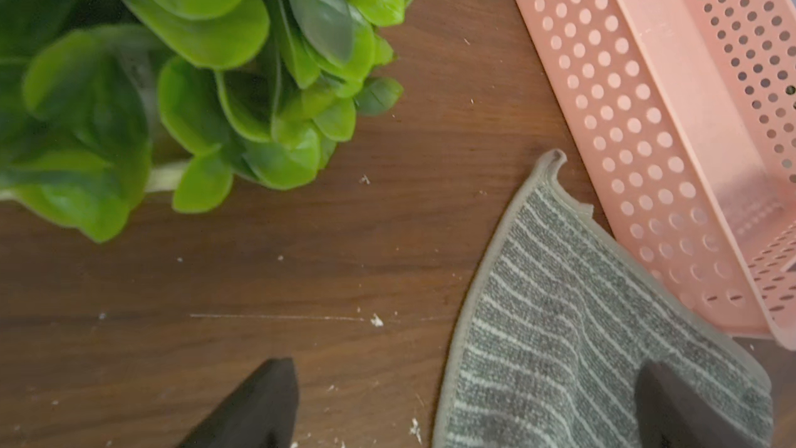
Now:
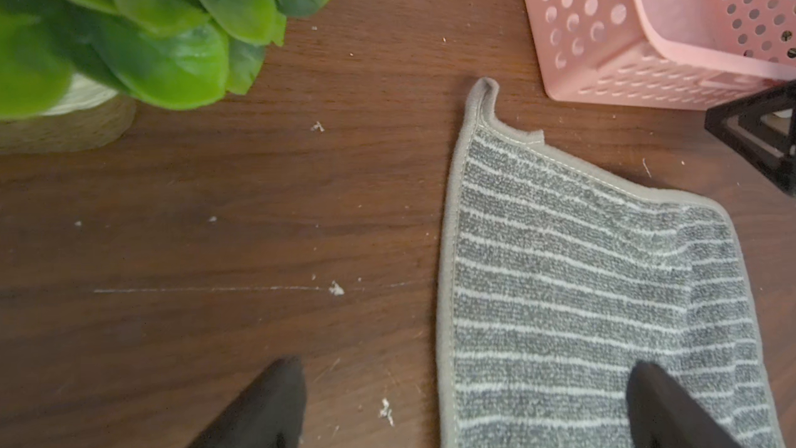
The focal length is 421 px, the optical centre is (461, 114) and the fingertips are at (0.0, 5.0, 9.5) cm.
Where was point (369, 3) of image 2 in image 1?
[409, 70]
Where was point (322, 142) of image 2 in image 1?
[368, 193]
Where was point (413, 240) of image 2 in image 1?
[441, 279]
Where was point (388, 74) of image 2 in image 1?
[424, 133]
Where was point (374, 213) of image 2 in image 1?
[409, 255]
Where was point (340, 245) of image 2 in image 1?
[380, 282]
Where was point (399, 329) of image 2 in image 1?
[427, 358]
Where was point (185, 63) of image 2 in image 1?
[291, 154]
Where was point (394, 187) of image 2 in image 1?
[426, 233]
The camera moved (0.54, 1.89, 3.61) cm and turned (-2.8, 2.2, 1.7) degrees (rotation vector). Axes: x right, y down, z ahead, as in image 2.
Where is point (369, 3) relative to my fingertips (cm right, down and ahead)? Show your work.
Match in image 1: (409, 70)
Lens distortion: small, but non-square pixels can throw off triangulation
Depth by eye ≈ 23.5 cm
Right of the camera ≈ -5.1 cm
Down from the camera ≈ -5.8 cm
From the fingertips = (right, down, depth) − fingertips = (-5.1, -5.8, 23.5) − (0.0, 5.0, 9.5) = (-5.1, -10.8, 14.0) cm
Between the fingers? no
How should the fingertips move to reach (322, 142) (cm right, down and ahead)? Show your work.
Match in image 1: (368, 193)
Lens distortion: small, but non-square pixels can throw off triangulation
Depth by eye ≈ 20.1 cm
Right of the camera = (x − centre x) × depth ÷ focal length = (322 − 461) × 20.1 ÷ 421 = -6.6 cm
Down from the camera = (y − centre y) × depth ÷ focal length = (142 − 114) × 20.1 ÷ 421 = 1.3 cm
From the fingertips = (right, down, depth) − fingertips = (-6.6, 1.3, 20.1) − (0.0, 5.0, 9.5) = (-6.6, -3.7, 10.6) cm
Between the fingers? no
